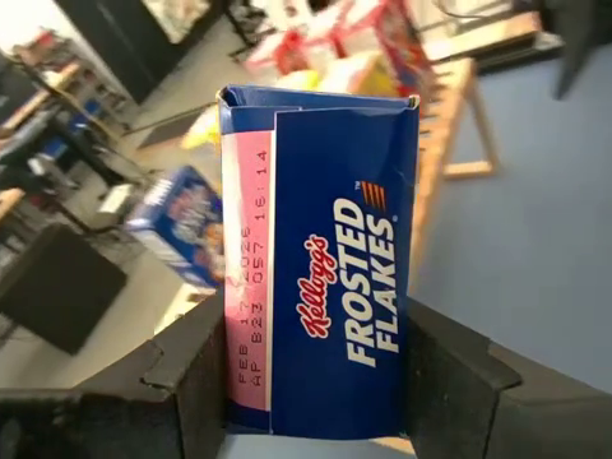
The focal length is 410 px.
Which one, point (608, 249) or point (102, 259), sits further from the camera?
point (102, 259)

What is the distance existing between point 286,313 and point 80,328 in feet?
9.042

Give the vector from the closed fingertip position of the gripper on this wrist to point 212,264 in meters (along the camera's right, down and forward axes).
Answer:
(-0.088, 0.012, 0.267)

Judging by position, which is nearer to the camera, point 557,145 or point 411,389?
point 411,389

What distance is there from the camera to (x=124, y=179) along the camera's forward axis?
3.621 meters

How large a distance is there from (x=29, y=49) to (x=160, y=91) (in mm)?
1521

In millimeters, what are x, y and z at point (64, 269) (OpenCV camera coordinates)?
(-1437, 238, 2328)

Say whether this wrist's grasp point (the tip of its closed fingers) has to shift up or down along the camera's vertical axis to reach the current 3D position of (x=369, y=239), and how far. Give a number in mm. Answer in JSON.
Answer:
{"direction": "up", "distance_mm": 18}

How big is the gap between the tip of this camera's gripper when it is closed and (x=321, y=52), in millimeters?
367

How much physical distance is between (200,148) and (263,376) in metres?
0.346

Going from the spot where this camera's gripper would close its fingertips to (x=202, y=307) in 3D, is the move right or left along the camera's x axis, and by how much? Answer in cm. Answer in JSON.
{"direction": "left", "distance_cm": 2.3}

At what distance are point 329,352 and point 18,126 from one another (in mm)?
3625

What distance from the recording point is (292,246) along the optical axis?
8.2cm

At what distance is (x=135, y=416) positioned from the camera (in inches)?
1.78

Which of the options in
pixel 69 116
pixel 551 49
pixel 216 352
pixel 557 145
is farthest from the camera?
pixel 69 116

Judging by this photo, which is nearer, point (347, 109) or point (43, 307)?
point (347, 109)

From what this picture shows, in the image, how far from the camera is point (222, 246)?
1.269 feet

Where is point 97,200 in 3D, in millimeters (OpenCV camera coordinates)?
(-1955, -270, 3707)

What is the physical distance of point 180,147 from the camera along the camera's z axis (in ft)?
11.426

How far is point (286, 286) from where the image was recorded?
3.26 inches

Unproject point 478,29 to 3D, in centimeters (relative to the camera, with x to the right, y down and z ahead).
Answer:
(33.3, -38.8, 83.2)

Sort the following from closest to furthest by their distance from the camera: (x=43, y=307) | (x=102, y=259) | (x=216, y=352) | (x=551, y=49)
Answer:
1. (x=216, y=352)
2. (x=551, y=49)
3. (x=43, y=307)
4. (x=102, y=259)

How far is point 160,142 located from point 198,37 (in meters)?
2.467

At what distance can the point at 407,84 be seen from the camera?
423 mm

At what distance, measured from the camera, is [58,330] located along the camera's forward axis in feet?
7.505

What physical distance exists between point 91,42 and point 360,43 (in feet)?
17.432

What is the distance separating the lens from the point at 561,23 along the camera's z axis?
0.319 m
